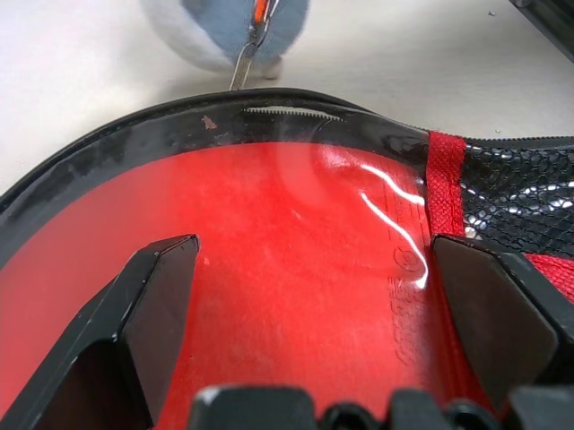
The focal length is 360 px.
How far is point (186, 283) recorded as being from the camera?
3.96 inches

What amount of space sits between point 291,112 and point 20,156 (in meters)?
0.114

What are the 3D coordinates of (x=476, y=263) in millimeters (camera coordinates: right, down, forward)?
(45, 11, 84)

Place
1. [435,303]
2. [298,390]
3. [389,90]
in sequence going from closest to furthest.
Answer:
[298,390]
[435,303]
[389,90]

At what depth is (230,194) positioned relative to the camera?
0.397 ft

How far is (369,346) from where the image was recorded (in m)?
0.098

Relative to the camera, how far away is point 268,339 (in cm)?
9.5

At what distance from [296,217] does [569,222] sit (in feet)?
0.273

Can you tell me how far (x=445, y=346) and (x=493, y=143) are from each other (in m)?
0.064

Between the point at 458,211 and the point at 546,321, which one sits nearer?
the point at 546,321

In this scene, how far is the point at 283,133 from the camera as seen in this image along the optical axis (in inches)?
5.05

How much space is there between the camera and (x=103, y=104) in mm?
160

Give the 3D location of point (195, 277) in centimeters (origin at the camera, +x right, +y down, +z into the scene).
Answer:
(-2.8, 1.9, 10.9)

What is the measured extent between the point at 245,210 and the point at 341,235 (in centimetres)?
3.3

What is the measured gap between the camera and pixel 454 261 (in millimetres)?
97

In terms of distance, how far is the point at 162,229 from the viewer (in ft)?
0.380

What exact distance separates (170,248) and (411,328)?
68 millimetres

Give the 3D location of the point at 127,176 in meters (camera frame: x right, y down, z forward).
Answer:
(-0.057, -0.014, 0.126)

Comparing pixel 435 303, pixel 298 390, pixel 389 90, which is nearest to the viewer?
pixel 298 390

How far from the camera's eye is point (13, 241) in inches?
4.45

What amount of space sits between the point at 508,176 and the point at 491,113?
5.7 cm

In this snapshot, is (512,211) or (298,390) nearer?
(298,390)

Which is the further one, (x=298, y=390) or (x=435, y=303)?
(x=435, y=303)
